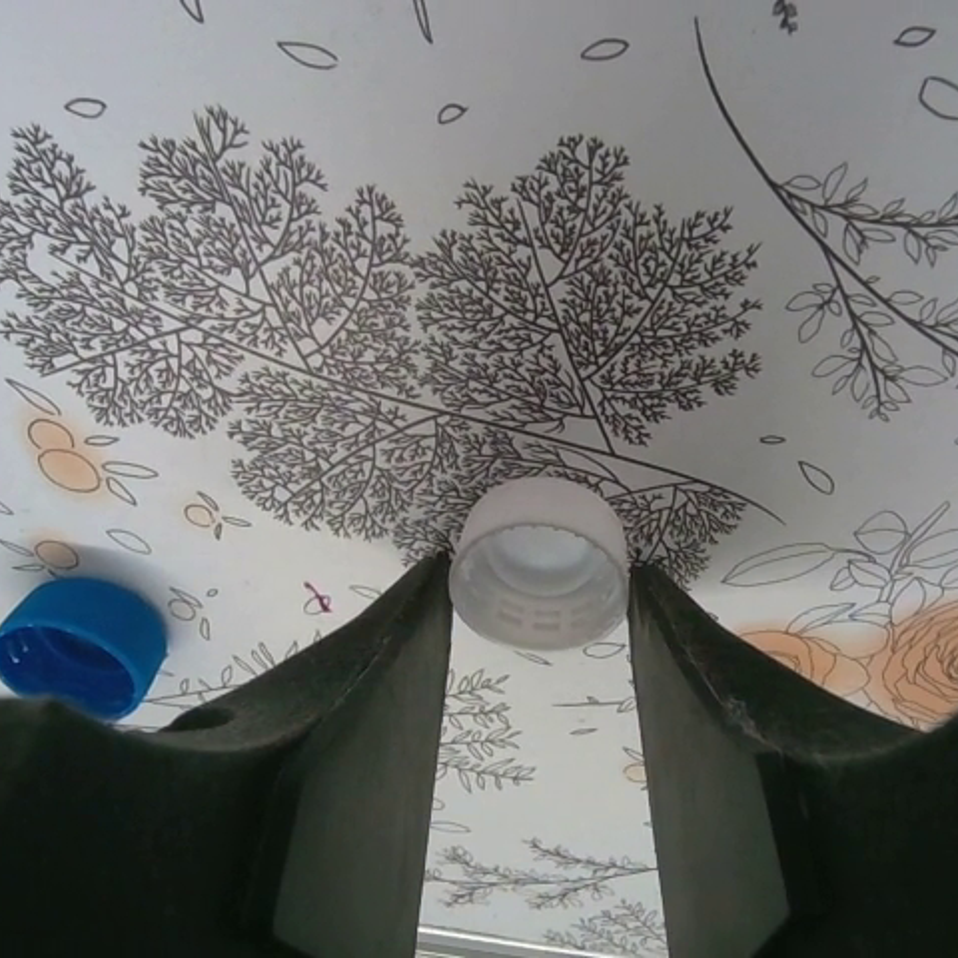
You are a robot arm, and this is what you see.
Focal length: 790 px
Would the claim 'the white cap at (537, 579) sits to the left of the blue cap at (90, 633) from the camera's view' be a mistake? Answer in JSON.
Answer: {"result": "yes"}
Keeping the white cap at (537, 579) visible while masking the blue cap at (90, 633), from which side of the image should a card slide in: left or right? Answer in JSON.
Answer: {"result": "left"}
